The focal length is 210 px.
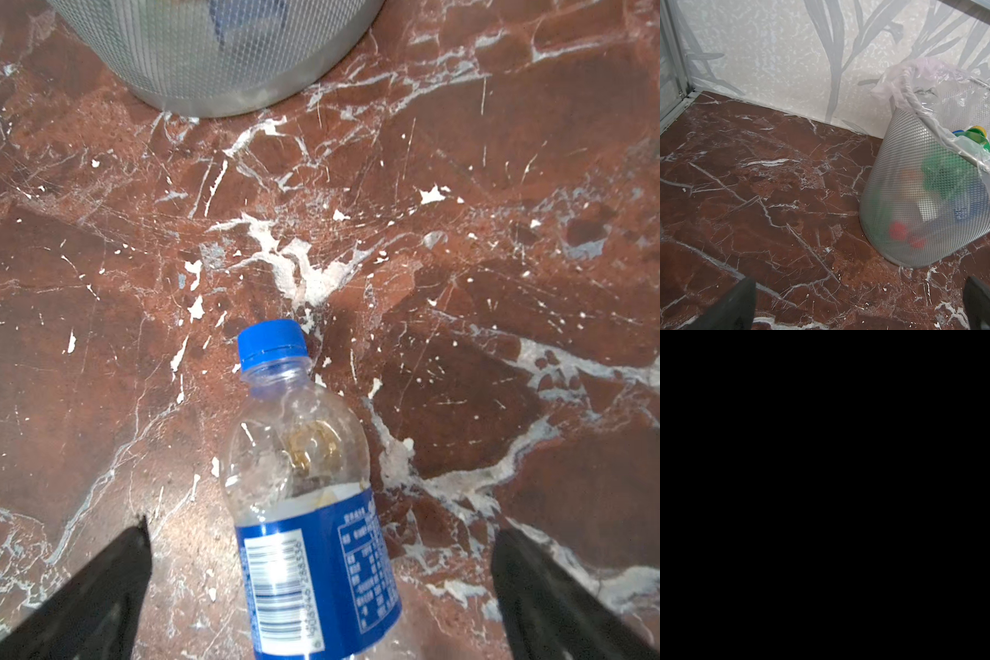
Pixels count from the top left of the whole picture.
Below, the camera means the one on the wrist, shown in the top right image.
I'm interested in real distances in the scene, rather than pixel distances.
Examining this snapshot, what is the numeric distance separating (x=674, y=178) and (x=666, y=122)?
0.156m

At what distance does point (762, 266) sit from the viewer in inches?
14.20

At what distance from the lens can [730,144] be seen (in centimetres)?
51.5

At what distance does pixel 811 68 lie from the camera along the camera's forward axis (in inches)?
22.52

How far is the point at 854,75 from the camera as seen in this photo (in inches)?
22.24

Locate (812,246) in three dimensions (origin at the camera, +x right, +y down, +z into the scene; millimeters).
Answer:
(-21, 142, 393)

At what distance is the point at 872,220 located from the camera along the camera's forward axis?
390 millimetres

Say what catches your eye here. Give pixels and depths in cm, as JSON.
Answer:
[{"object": "bin", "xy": [901, 179], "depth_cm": 30.4}]

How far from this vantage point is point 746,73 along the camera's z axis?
23.93 inches

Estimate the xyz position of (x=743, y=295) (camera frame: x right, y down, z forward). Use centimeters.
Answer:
(-3.2, 5.0, 9.1)

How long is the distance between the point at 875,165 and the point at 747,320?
33.6cm

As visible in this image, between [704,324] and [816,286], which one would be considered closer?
[704,324]

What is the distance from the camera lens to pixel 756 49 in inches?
22.13

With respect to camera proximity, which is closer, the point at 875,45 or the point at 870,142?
the point at 875,45

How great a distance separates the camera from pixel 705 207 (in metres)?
0.411

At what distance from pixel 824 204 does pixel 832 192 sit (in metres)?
0.038

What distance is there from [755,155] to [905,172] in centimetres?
34.9

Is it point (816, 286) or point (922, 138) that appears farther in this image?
point (816, 286)
